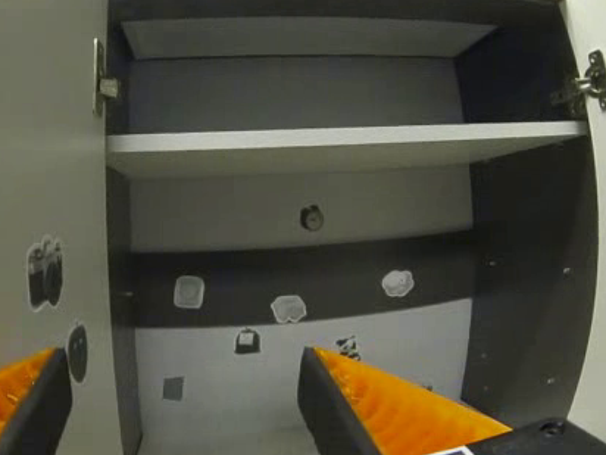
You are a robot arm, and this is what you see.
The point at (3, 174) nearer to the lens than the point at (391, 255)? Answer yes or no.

Yes.

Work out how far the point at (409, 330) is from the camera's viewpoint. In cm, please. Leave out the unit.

66.4

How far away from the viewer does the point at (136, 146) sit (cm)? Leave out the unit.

33.3

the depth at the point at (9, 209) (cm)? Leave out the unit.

15.8

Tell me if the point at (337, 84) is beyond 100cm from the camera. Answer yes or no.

No.

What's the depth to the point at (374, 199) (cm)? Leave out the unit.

63.9

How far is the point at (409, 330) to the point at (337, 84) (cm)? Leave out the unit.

40.4

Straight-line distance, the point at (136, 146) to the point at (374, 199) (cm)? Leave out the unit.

38.0

